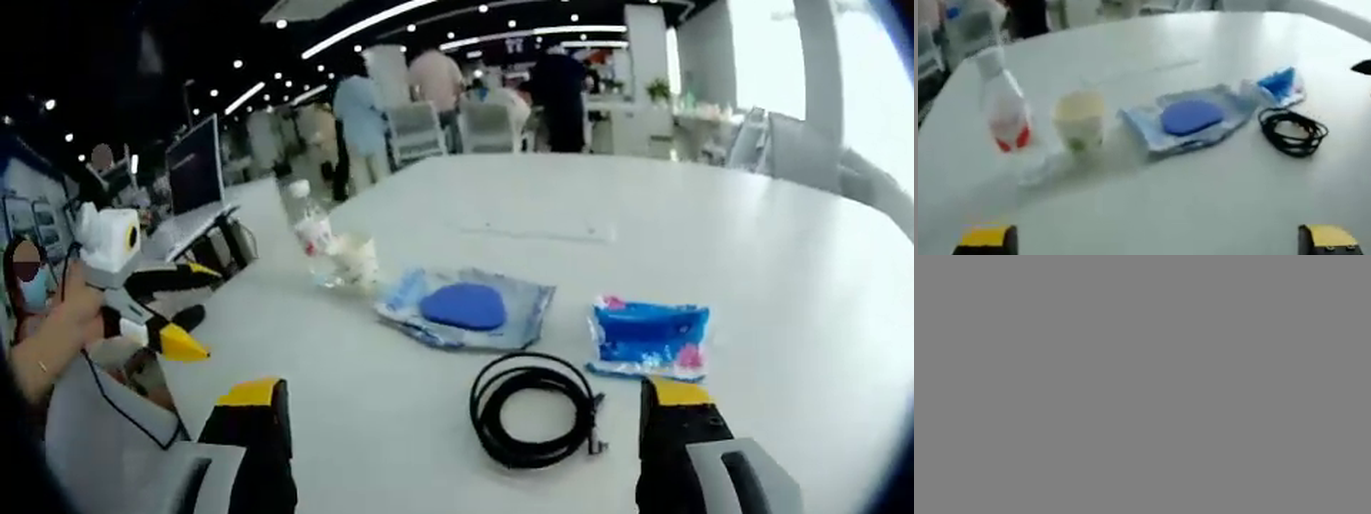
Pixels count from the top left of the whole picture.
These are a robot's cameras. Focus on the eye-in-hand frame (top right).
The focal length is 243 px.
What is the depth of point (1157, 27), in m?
0.886
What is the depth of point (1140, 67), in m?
0.562
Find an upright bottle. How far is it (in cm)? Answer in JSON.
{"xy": [1004, 103], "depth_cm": 21.1}
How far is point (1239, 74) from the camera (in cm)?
53.6
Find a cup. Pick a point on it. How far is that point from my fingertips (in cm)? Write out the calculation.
Where the fingertips would meet: at (1150, 220), depth ≈ 12.4 cm
Cup: at (1081, 120), depth ≈ 25.8 cm
Ahead = object depth - fingertip depth = 25.8 - 12.4 = 13.4 cm
Right of the fingertips ≈ -7.8 cm
Down from the fingertips ≈ -5.7 cm
Straight-line distance = sqrt(ahead^2 + right^2 + down^2) = sqrt(13.4^2 + (-7.8)^2 + (-5.7)^2) = 16.5 cm
